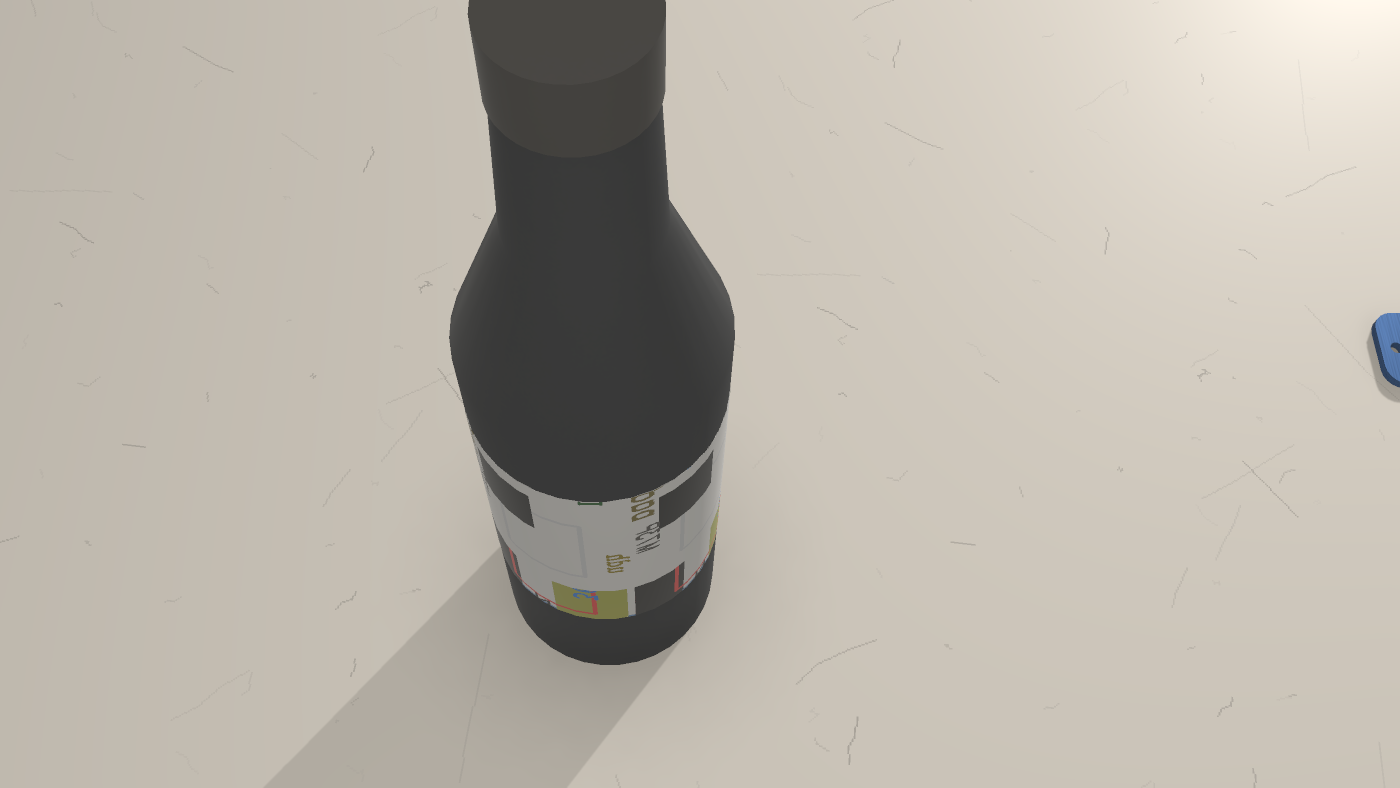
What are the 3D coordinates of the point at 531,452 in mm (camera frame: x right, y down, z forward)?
(-34, 12, 282)

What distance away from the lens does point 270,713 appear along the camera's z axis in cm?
39.0

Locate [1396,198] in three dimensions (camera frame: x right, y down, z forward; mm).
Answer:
(244, -69, 486)

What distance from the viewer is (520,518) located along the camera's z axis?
12.58 inches

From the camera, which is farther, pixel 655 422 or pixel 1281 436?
pixel 1281 436

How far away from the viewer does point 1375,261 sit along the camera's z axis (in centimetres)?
47.3

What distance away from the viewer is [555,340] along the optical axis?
0.26 meters

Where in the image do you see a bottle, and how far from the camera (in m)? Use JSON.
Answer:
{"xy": [592, 334], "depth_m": 0.257}

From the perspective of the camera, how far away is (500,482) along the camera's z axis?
0.31 m

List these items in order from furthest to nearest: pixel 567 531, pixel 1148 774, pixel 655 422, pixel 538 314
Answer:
pixel 1148 774
pixel 567 531
pixel 655 422
pixel 538 314

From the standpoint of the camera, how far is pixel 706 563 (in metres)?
0.38

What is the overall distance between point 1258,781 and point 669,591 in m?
0.18

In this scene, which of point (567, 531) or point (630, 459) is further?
point (567, 531)

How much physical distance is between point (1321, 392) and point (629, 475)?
26.9 cm

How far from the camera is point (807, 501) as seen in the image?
1.394 ft

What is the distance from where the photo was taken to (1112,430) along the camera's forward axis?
44.0 centimetres

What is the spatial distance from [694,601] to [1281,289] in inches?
9.14

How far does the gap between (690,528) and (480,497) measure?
110mm
